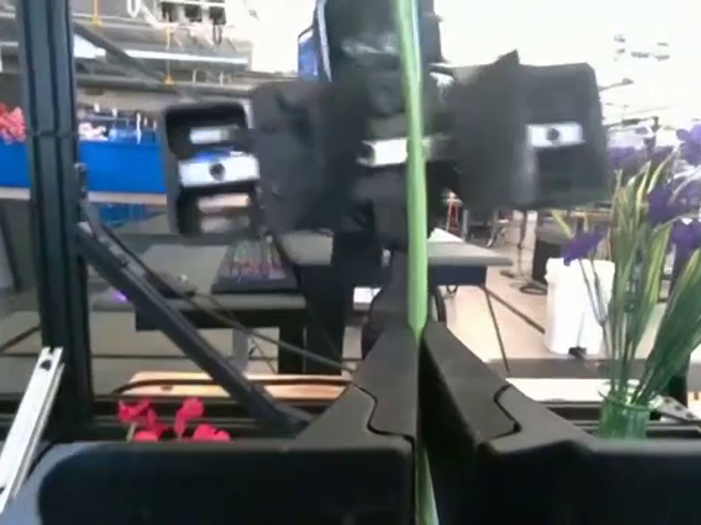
I need to know which of the point at (354, 69) and the point at (266, 430) is farther from the camera.
Options: the point at (354, 69) | the point at (266, 430)
the point at (266, 430)
depth check: the point at (589, 139) vs the point at (440, 409), which is farther
Options: the point at (589, 139) | the point at (440, 409)
the point at (589, 139)
Depth of the point at (343, 70) from the viewer?
Options: 21.1 cm | 10.3 cm
21.1 cm
Next: the point at (700, 371) or the point at (78, 212), which is closer to the camera?
Options: the point at (700, 371) | the point at (78, 212)
the point at (78, 212)
How far is the point at (266, 430) away from the point at (354, 69)?
Options: 42.7 cm | 19.9 cm | 9.3 cm | 4.3 cm
42.7 cm
